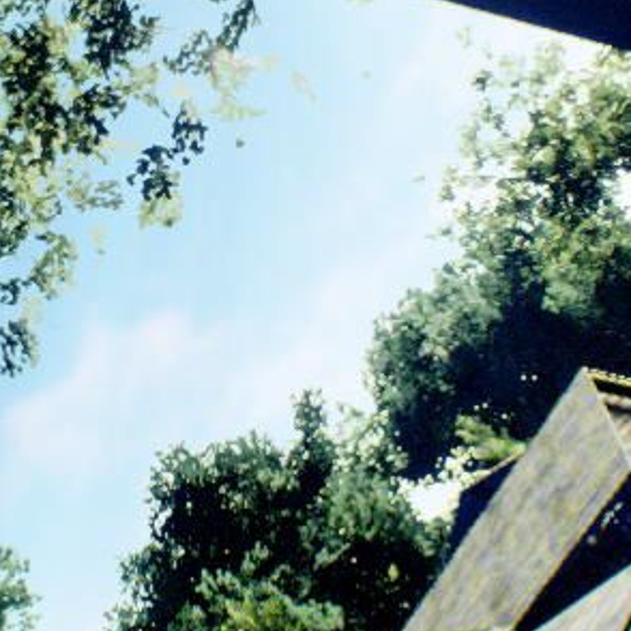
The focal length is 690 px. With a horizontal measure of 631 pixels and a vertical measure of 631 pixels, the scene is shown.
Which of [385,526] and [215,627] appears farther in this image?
[385,526]

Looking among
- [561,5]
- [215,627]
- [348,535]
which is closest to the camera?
[561,5]

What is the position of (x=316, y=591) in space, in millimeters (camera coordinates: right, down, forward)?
(-700, 18537, 52658)

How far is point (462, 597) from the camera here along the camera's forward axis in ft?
68.6

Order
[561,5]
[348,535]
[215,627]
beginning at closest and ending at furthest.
[561,5] → [215,627] → [348,535]

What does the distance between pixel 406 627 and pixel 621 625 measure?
46.4ft

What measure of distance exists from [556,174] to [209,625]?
3529 centimetres

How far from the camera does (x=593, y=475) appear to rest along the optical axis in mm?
17153

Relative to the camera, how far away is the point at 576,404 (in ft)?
66.9

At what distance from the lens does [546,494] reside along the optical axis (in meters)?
19.1

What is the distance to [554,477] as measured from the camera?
62.9 ft

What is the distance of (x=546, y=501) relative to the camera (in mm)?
18913

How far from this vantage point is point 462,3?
2067 millimetres

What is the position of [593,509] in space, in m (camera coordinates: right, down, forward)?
(5.30, 3.68, 16.31)

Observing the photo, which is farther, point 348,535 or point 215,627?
point 348,535

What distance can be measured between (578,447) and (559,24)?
1798cm

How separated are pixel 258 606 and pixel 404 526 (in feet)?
37.8

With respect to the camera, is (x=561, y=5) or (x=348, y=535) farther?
(x=348, y=535)

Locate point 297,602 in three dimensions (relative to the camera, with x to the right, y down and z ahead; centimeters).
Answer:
(-193, 1839, 5002)

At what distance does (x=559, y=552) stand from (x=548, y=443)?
4.50 metres

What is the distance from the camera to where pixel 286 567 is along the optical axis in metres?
51.5

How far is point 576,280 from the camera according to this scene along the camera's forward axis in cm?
8548

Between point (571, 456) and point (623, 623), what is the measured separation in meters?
7.81
